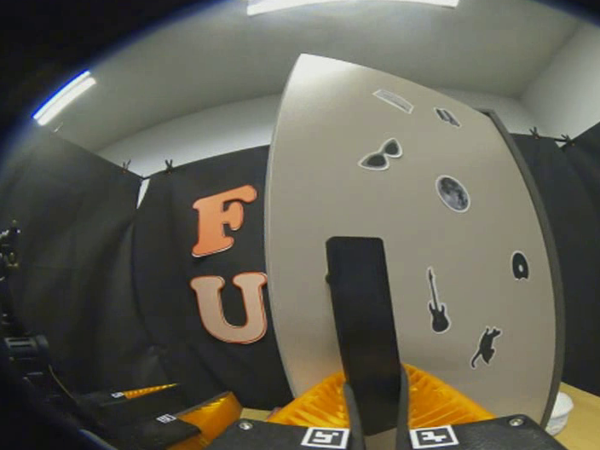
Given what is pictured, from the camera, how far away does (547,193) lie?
2.486 feet

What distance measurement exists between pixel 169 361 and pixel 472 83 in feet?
9.443

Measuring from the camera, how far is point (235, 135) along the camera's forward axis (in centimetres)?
174.4

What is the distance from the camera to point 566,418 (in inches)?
8.76

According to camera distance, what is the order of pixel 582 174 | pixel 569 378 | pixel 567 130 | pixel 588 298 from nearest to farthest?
1. pixel 569 378
2. pixel 588 298
3. pixel 582 174
4. pixel 567 130

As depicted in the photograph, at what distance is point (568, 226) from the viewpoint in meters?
0.674

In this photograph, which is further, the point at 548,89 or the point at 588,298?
the point at 548,89

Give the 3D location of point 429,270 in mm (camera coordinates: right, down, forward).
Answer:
(83, 33, 159)

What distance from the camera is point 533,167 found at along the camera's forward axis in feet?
2.705

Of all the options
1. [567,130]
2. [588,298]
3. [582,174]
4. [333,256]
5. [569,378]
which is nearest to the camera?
[333,256]

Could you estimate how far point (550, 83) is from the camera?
124.7cm

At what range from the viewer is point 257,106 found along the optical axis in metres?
1.871

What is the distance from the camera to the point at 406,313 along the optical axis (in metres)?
0.143

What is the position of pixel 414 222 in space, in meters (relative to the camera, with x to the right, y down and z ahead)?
(0.076, -0.003, 0.171)

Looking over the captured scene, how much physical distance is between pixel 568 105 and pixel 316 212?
2.463 meters

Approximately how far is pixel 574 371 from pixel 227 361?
1.302 meters

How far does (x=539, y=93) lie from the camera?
143.0 cm

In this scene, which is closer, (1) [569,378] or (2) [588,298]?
(1) [569,378]

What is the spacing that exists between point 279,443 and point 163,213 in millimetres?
1171

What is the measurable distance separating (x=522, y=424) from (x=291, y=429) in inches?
2.90

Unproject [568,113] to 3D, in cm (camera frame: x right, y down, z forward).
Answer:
(191.4, -115.1, 114.4)

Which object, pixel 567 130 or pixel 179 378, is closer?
pixel 179 378

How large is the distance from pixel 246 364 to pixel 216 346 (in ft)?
0.417
